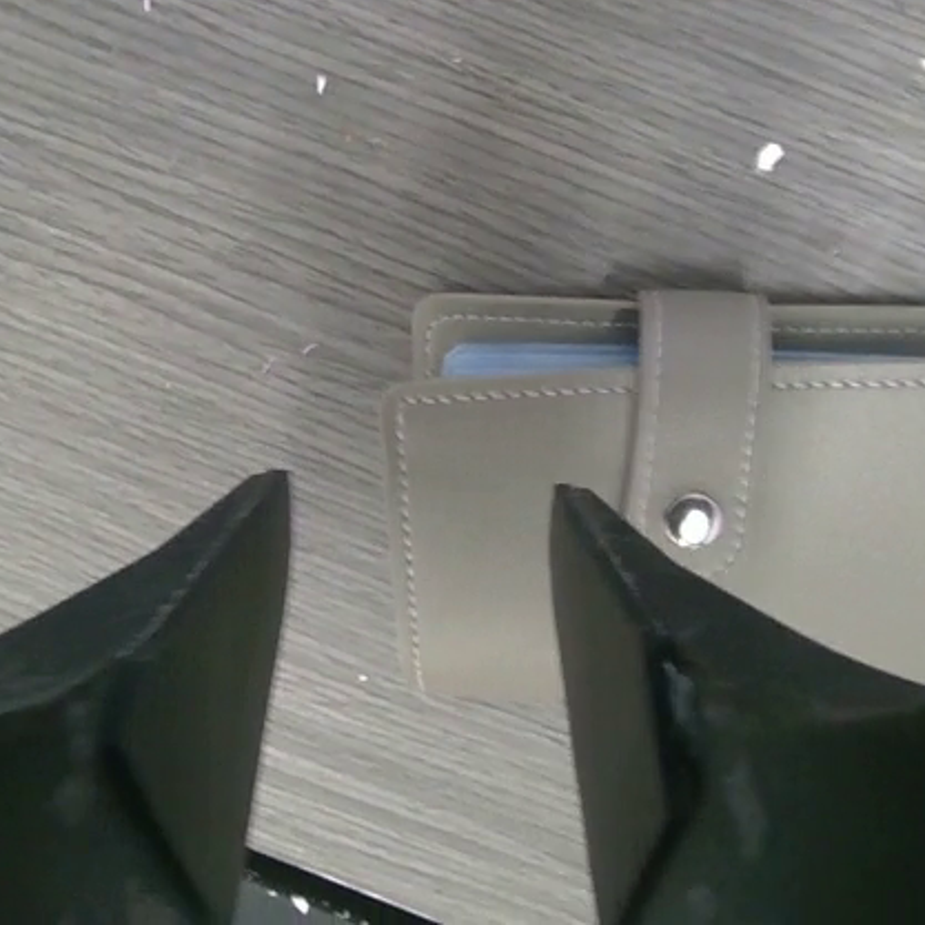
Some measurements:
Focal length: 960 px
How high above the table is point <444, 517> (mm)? approx. 24 mm
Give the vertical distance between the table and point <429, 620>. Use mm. approx. 24 mm
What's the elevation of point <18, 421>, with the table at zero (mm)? approx. 0 mm
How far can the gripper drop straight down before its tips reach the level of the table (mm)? approx. 43 mm
